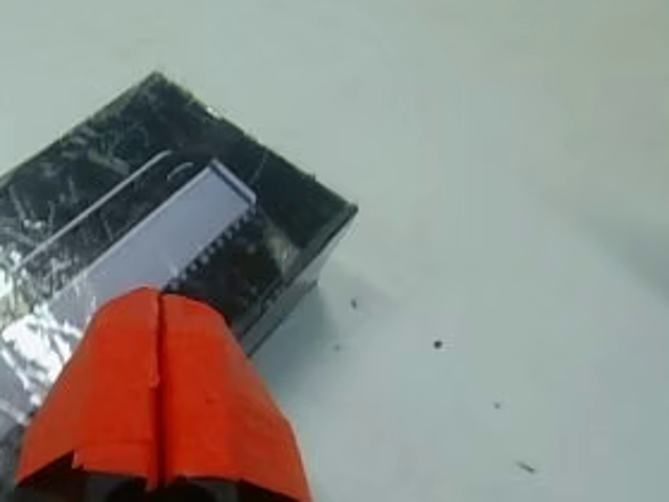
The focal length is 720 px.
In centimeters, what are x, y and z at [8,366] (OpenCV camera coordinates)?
(-4.8, 1.7, 10.0)

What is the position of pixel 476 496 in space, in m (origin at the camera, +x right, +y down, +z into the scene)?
(0.028, 0.048, 0.147)

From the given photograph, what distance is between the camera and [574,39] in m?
0.28

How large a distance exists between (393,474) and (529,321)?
5.9 cm

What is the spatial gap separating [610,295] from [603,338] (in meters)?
0.01

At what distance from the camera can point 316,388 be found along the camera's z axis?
14.9 centimetres

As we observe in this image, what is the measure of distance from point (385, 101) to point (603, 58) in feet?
0.30

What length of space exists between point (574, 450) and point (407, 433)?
0.124 ft

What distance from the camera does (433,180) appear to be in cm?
20.5

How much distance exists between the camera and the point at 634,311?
199 millimetres

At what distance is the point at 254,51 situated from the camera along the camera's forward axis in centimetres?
21.4

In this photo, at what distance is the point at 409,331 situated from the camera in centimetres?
16.9

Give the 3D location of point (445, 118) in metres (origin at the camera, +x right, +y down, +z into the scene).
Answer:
(0.029, -0.036, 0.224)

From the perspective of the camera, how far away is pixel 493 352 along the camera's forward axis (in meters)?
0.17

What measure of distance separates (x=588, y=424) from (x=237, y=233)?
0.09m

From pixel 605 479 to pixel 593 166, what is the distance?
10.1 cm

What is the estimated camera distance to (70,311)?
0.363 feet

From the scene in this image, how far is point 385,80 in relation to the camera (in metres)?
0.23
